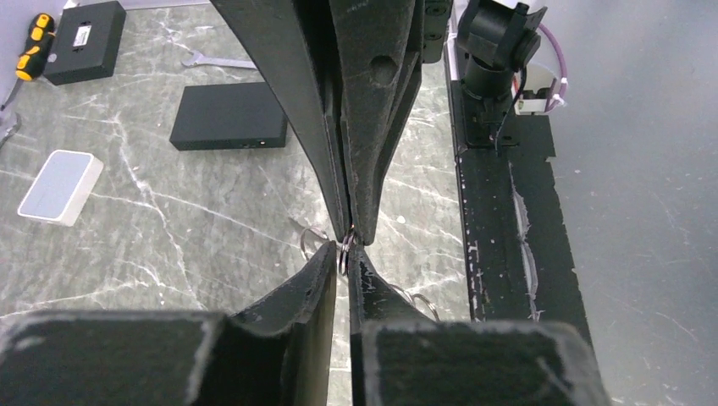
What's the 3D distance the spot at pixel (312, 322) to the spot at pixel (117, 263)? Approximately 49.2 cm.
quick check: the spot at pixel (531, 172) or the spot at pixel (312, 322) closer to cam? The spot at pixel (312, 322) is closest.
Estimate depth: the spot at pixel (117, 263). Estimated at 46.2 cm.
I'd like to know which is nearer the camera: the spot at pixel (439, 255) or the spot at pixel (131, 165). The spot at pixel (439, 255), by the look of it.
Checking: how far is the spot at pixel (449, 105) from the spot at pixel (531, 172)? Best guess: 14.6 cm.
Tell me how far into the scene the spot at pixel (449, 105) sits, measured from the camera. Maybe 51.8 cm.
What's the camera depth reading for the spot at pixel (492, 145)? About 47.5 cm.
